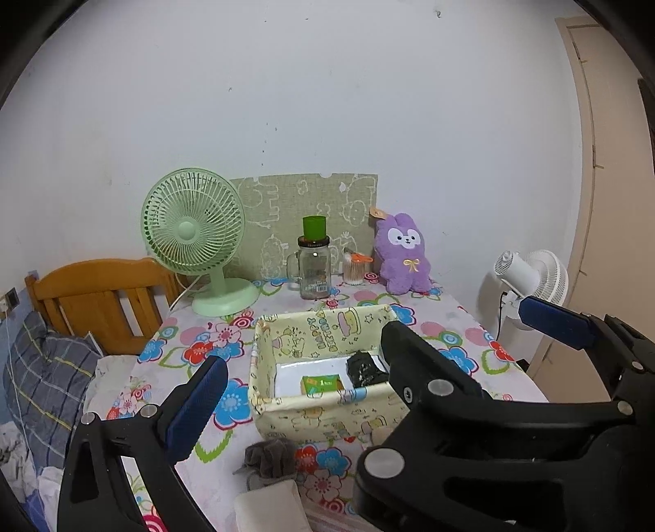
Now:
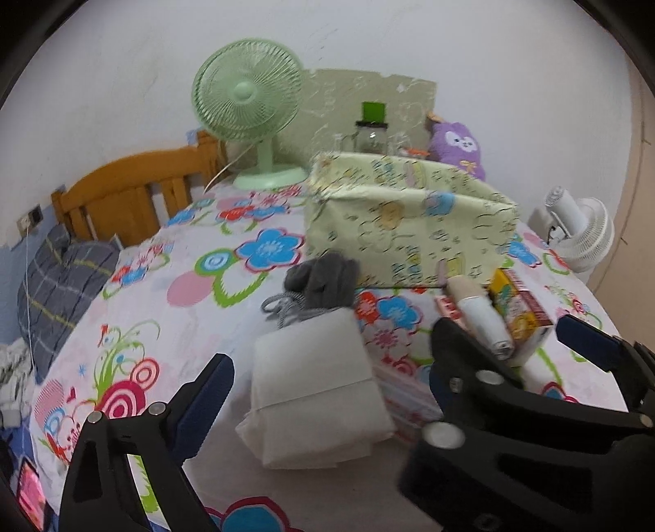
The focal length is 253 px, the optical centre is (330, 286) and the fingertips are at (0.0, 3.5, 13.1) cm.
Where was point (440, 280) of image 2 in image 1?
[366, 431]
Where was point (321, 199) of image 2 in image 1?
[259, 412]
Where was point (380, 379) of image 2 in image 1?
[314, 520]
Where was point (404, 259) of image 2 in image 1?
[332, 428]
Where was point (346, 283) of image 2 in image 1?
[286, 461]
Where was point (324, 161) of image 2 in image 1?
[264, 327]
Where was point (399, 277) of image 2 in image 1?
[331, 436]
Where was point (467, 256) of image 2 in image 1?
[385, 416]
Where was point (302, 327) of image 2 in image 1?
[261, 495]
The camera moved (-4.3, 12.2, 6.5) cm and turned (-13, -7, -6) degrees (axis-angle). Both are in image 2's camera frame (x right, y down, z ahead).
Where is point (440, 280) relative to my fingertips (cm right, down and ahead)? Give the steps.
In image 1: (366, 431)
Lens distortion: too large to triangulate
Depth ≈ 22.6 cm
Right of the camera ≈ 10.6 cm
Down from the camera ≈ -0.5 cm
From the fingertips = (right, down, depth) - fingertips = (10.6, -0.5, 22.6) - (0.0, 3.5, 13.1) = (10.6, -4.0, 9.5) cm
Between the fingers? no
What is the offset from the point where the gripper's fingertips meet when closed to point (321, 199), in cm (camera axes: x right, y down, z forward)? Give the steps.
In image 1: (259, 412)
Lens distortion: too large to triangulate
Depth ≈ 17.1 cm
Right of the camera ≈ -0.6 cm
Down from the camera ≈ -6.1 cm
From the fingertips = (right, down, depth) - fingertips = (-0.6, -6.1, 17.1) - (0.0, 3.5, 13.1) = (-0.6, -9.6, 4.0) cm
Between the fingers? no
